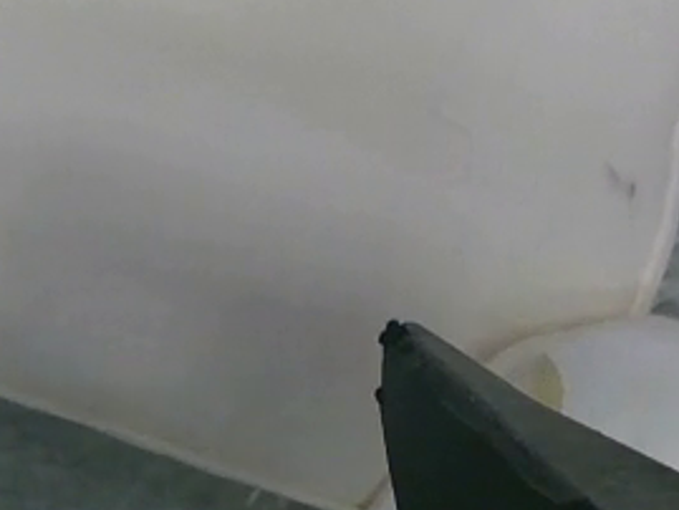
camera-nearest of pixel x=137, y=508 and pixel x=263, y=301 ... Pixel x=263, y=301
pixel x=488, y=82 range from camera ... 9.0 in
pixel x=127, y=344 depth (from camera) ... 7.9 in
camera-to-pixel x=241, y=200 distance ... 8.1 in
distance between pixel x=137, y=508 and pixel x=422, y=286 ... 4.9 in
depth at pixel x=324, y=198 ... 8.4 in
estimated depth of pixel x=422, y=286 ... 9.0 in
